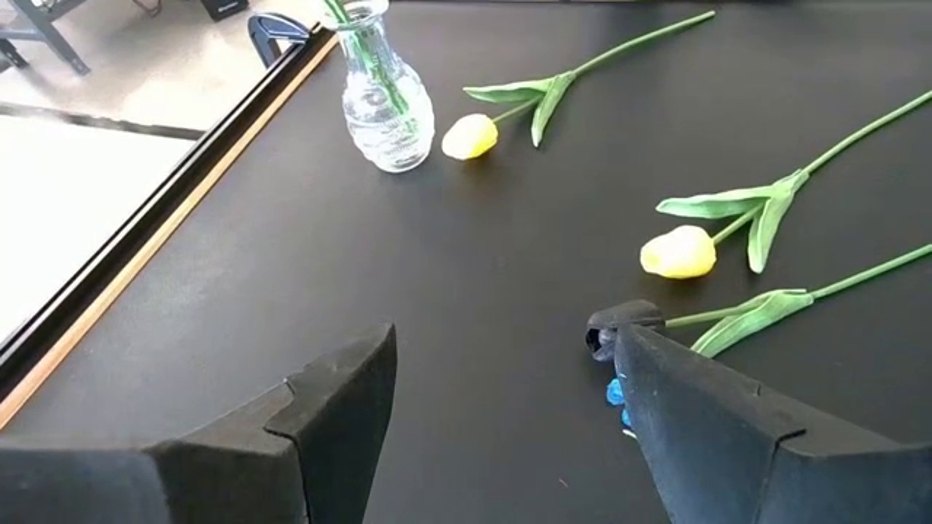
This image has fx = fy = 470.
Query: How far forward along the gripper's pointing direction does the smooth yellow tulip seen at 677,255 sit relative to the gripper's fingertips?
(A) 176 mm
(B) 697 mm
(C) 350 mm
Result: A
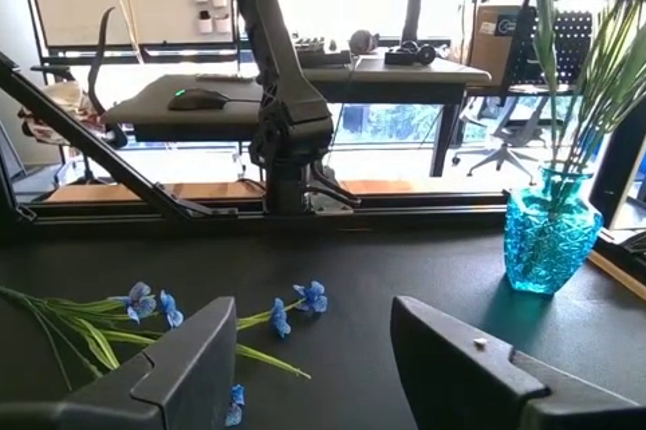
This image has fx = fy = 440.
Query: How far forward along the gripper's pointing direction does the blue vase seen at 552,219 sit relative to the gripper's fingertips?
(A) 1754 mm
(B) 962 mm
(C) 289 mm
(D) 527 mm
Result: C
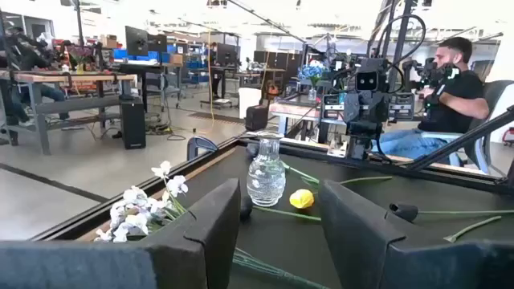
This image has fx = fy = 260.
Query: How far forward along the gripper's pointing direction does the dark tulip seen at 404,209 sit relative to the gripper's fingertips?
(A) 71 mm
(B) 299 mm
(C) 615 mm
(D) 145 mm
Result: B
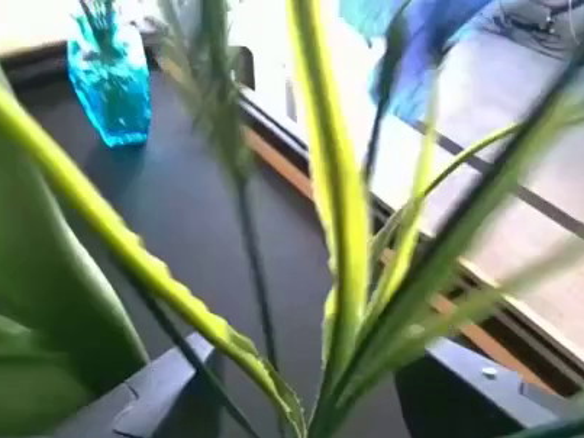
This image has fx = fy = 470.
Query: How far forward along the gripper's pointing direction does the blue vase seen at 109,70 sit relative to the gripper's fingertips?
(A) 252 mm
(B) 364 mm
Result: B
